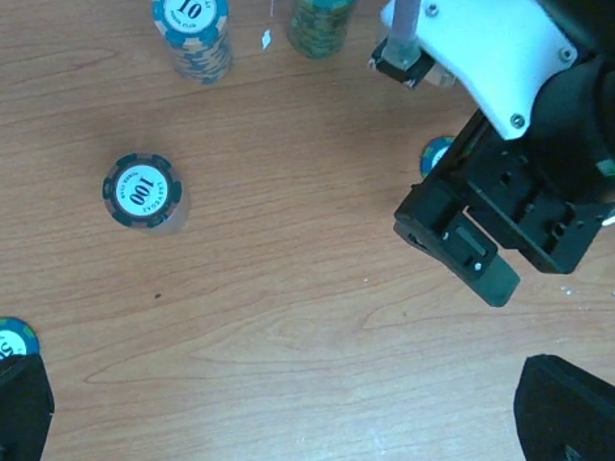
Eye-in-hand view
Question: Suppose you drive the end effector forward by 33 centimeters. Would you still come up short of the blue chip @ (4,337)? (Y/N)
Answer: N.

Question: In this wrist-cam shot, is the blue chip @ (4,337) right of the fingers? (Y/N)
Answer: N.

